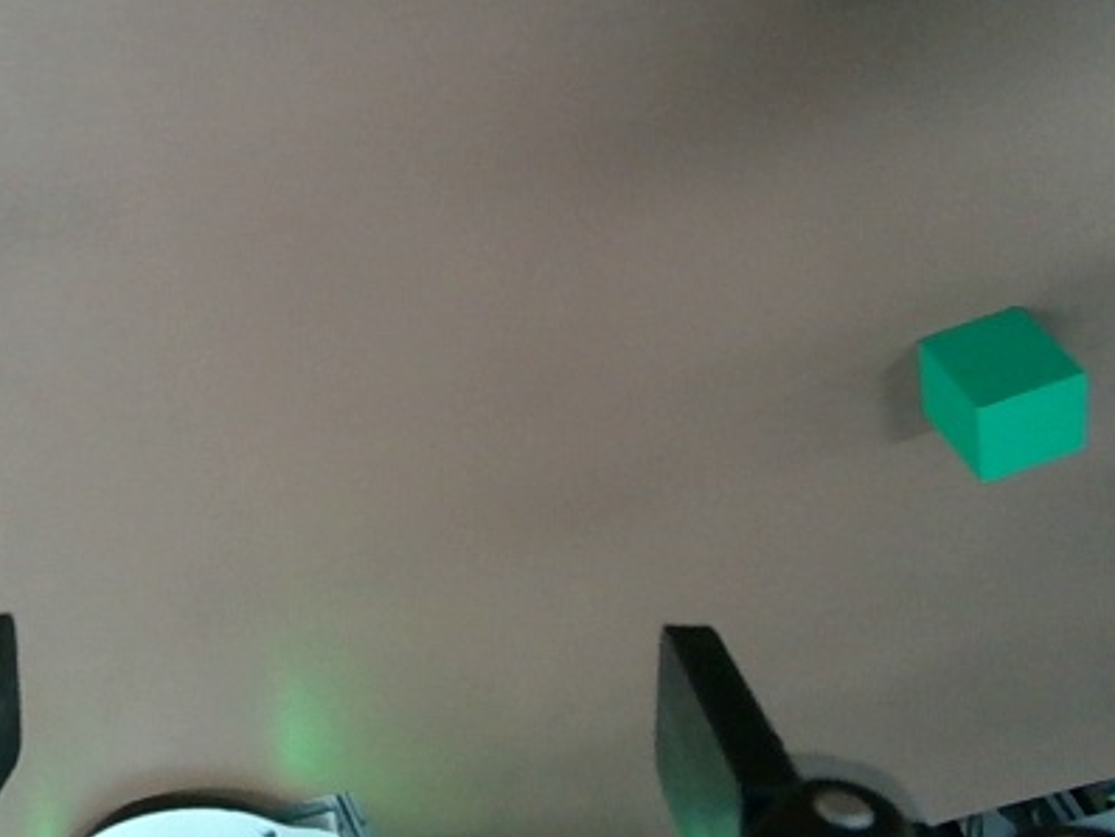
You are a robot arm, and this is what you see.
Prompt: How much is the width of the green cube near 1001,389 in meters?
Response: 0.067

